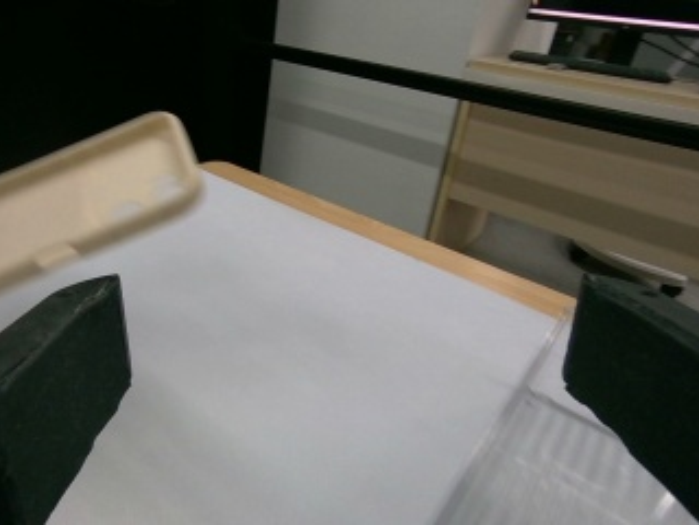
### Is the spot at (92, 388) nearer the camera than the spot at (344, 97) is? Reply YES or NO.
YES.

### Is the spot at (110, 394) nearer the camera than the spot at (654, 112) is? Reply YES or NO.
YES.

### Is the spot at (571, 267) nearer the camera than the spot at (147, 340) is? Reply YES or NO.
NO.

### Please report the distance between the lens and the spot at (145, 239).
Approx. 45.5 cm.

### How far off is the spot at (145, 239) from the spot at (92, 388)?
Approx. 41.3 cm.

